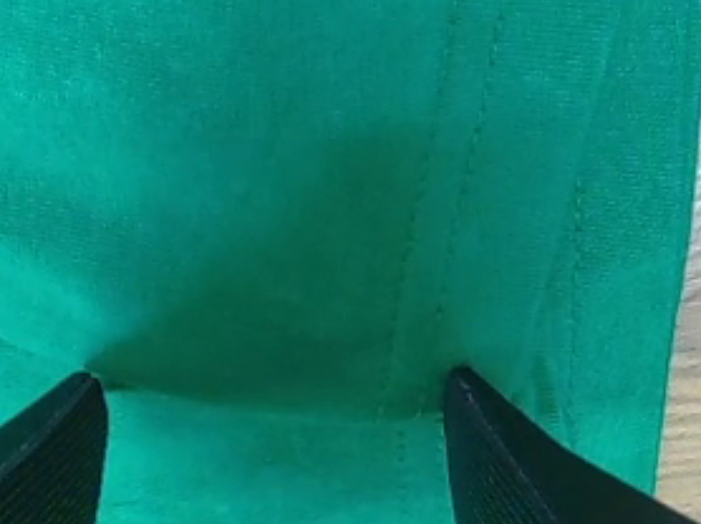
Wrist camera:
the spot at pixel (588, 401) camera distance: 6.0 inches.
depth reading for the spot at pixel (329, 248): 5.6 inches.
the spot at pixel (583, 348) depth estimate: 5.9 inches.
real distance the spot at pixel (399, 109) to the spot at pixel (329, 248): 0.9 inches.
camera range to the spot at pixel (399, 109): 5.3 inches.
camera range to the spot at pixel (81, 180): 5.5 inches.
